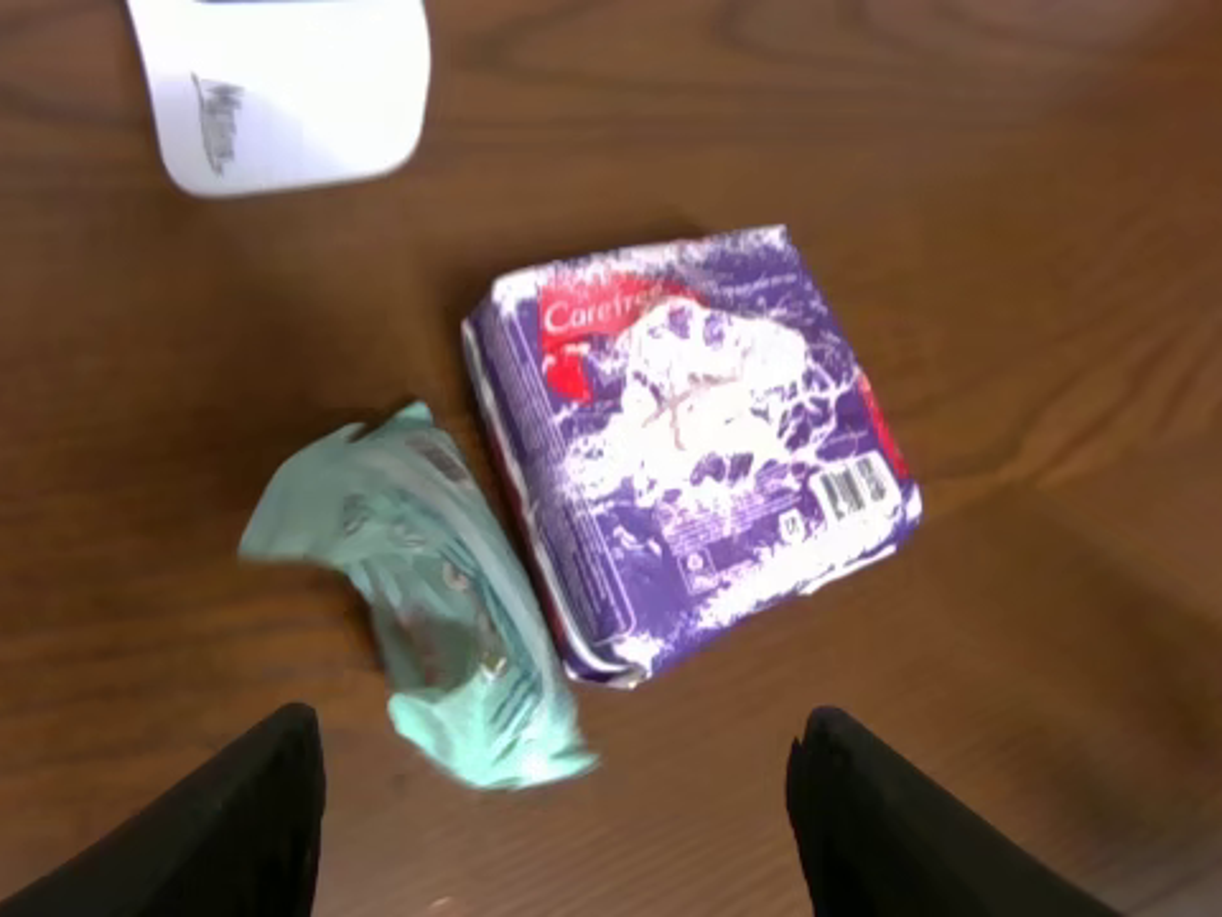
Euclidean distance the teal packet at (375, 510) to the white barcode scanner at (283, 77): 13.7 cm
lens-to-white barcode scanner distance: 25.0 cm
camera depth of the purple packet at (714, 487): 23.6 cm
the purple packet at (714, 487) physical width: 12.4 cm
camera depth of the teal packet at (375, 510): 22.2 cm
